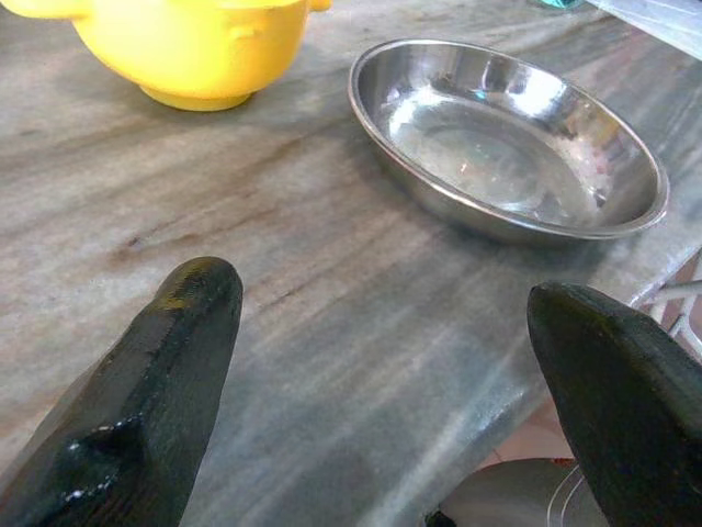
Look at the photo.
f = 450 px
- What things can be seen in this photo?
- A yellow bowl-like container with handles, a shallow round metal dish, a streaked stone-like countertop and two dark gripper fingers are in view, along with a few partly visible items at the edges.
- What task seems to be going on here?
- The gripper is open and empty over the counter, perhaps about to pick something up or having just let it go, but the exact task isn't clear.
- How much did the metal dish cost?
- I can't tell its price from a photo.
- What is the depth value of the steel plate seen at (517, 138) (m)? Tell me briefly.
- 0.244 m.
